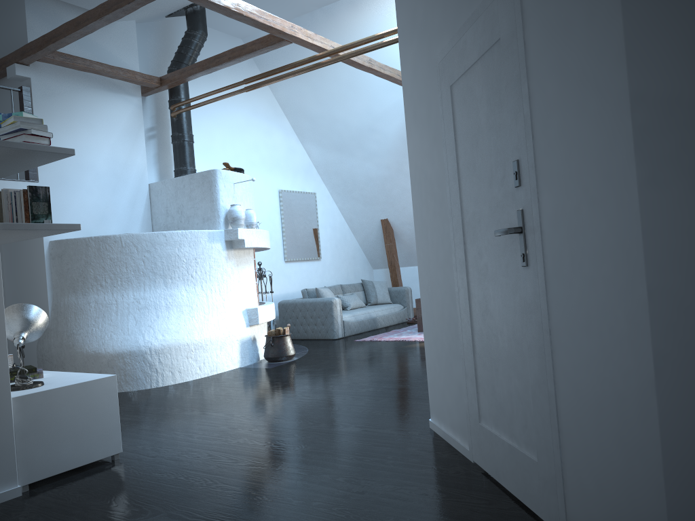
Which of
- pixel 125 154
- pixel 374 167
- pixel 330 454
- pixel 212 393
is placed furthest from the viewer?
pixel 374 167

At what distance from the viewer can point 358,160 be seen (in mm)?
10295

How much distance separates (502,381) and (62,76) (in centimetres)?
627

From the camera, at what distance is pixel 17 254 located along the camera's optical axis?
22.3 feet

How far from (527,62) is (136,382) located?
5063mm

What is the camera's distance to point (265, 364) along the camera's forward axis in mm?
6974

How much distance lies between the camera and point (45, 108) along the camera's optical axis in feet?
21.6

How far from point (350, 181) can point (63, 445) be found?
7.91 metres

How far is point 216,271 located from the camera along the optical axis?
269 inches

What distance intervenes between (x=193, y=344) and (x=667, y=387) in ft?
17.7

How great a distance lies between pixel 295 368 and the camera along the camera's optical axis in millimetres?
6510

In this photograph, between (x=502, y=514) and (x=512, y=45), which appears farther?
(x=502, y=514)

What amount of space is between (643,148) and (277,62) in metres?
8.66

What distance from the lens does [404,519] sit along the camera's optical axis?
2.43 m

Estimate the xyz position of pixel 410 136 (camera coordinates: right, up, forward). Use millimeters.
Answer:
(387, 760, 3672)

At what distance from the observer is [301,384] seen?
5540 mm

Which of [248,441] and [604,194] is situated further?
[248,441]

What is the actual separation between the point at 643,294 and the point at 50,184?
21.2 ft

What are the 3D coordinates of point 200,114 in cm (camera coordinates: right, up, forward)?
(-212, 211, 867)

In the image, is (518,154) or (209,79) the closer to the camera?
(518,154)

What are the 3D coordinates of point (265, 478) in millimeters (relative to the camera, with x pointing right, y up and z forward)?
(-417, -1111, 3065)

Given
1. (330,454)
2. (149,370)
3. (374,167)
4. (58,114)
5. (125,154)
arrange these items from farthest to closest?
(374,167), (125,154), (58,114), (149,370), (330,454)

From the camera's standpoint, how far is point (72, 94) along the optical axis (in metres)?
6.86
